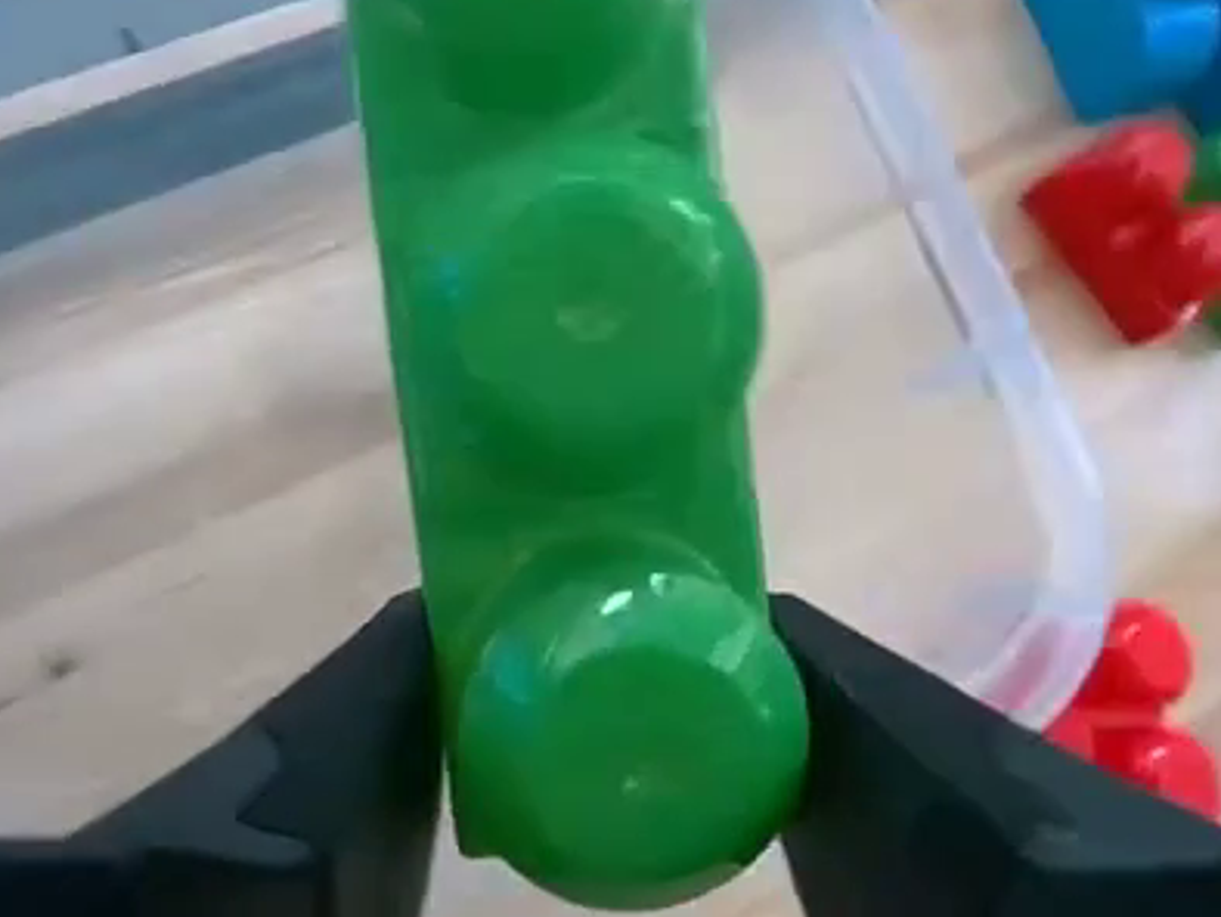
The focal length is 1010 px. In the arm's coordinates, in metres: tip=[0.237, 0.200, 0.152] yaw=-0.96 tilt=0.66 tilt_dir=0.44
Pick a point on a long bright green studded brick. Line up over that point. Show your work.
Long bright green studded brick: at (571, 308)
Going straight down, the gripper lands at: (607, 645)
Offset right in the image ≈ -0.010 m
Offset up in the image ≈ 0.020 m
Image right, in the arm's axes = (cos(yaw), sin(yaw)) = (cos(-0.96), sin(-0.96)) = (0.574, -0.819)
Image up, in the arm's axes = (-sin(yaw), cos(yaw)) = (0.819, 0.574)
Move = offset right × image right + offset up × image up = -0.010 × (0.574, -0.819) + 0.020 × (0.819, 0.574) = (0.011, 0.020) m
Goal = tip + move = (0.237, 0.200) + (0.011, 0.020) = (0.248, 0.220) m
Distance to move = √(0.011² + 0.020²) = 0.023 m
Lined up before the move (within 0.02 m)? 0.023 ≥ 0.02, so no
